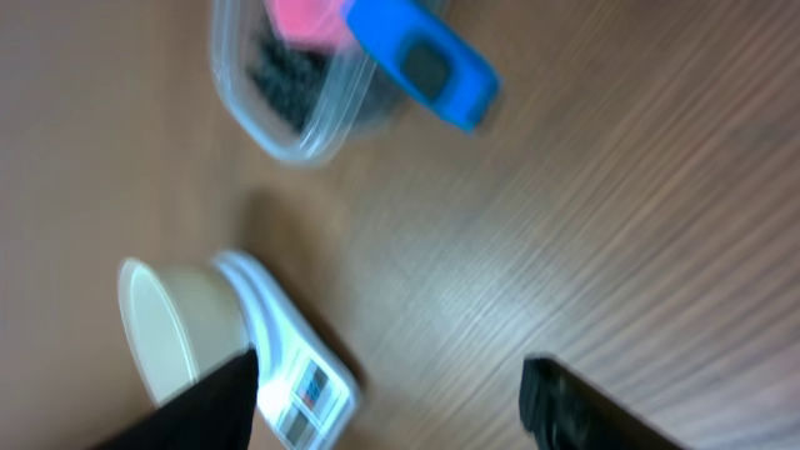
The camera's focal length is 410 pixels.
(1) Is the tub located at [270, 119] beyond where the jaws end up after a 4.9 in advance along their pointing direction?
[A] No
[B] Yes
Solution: [B] Yes
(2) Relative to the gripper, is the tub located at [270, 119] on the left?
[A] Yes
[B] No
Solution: [A] Yes
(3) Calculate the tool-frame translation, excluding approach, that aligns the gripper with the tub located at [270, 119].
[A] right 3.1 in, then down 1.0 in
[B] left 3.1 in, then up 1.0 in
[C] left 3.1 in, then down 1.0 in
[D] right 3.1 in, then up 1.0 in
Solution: [B] left 3.1 in, then up 1.0 in
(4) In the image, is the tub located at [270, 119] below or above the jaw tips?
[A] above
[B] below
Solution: [A] above
